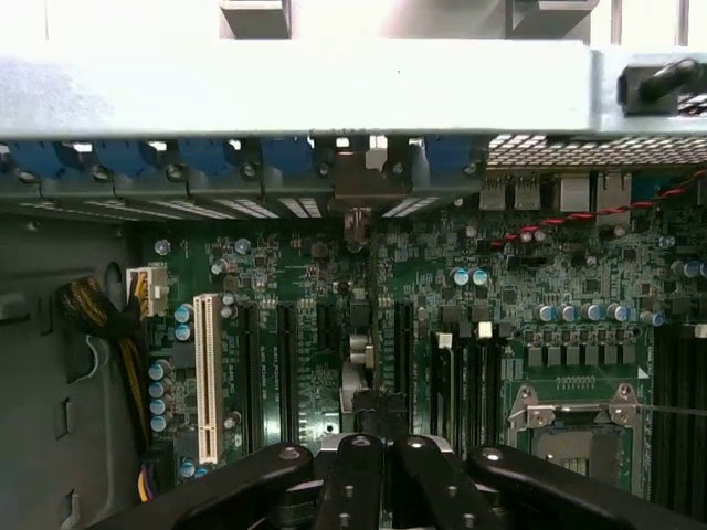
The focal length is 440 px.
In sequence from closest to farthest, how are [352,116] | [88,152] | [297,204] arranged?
[352,116] → [88,152] → [297,204]

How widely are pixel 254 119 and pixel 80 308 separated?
0.394 feet

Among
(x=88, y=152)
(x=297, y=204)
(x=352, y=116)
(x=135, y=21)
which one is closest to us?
(x=352, y=116)

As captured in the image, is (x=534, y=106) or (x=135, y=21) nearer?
(x=534, y=106)

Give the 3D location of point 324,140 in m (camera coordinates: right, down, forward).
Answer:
(-0.007, -0.034, 0.115)

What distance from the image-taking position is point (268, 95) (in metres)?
0.077

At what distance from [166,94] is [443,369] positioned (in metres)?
0.176

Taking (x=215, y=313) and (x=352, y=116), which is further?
(x=215, y=313)

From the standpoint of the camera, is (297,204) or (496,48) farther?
(297,204)

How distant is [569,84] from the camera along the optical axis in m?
0.080

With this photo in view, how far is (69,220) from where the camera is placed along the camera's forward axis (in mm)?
172

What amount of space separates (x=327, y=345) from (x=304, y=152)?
135 mm

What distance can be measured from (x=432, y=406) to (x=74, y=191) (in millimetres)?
189

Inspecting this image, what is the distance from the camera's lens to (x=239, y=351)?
0.739 feet

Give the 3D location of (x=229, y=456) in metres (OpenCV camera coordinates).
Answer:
(-0.065, 0.098, 0.227)

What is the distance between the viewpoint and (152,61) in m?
0.076

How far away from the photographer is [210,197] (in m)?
0.125

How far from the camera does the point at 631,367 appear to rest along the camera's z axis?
234 millimetres

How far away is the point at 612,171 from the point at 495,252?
0.212ft

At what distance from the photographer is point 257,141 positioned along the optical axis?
0.113 meters

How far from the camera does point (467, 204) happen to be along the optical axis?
224 millimetres

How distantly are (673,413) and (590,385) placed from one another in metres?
0.047

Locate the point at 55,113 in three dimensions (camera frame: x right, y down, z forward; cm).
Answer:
(-5.3, -2.8, 7.6)
